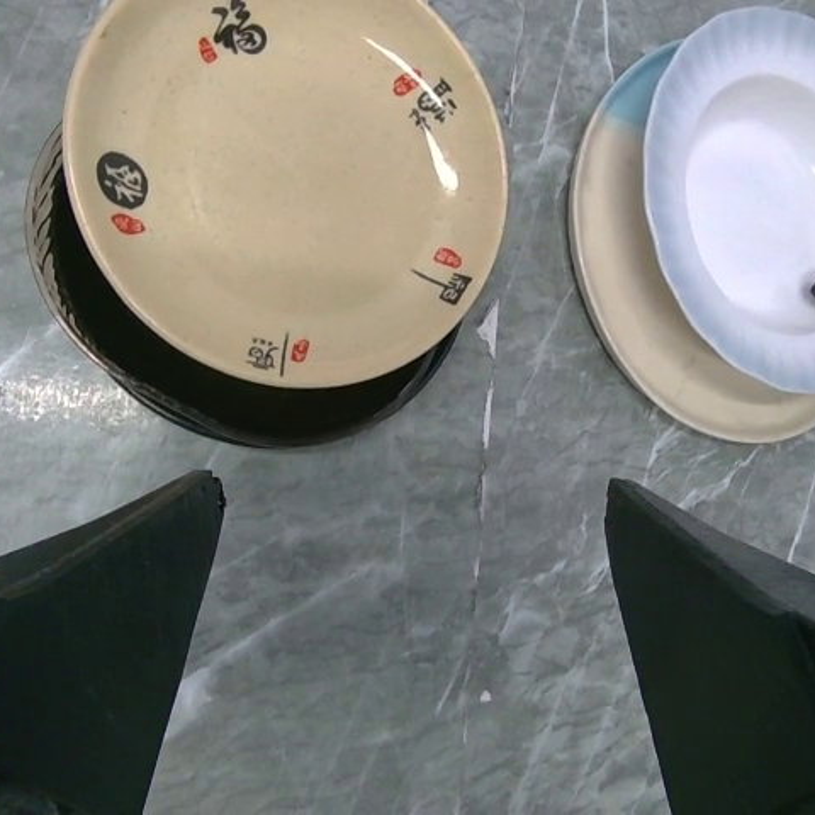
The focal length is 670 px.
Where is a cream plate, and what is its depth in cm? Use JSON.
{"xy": [284, 165], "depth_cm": 24.3}
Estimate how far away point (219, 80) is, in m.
0.230
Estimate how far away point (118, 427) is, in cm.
24.1
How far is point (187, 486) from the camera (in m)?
0.133
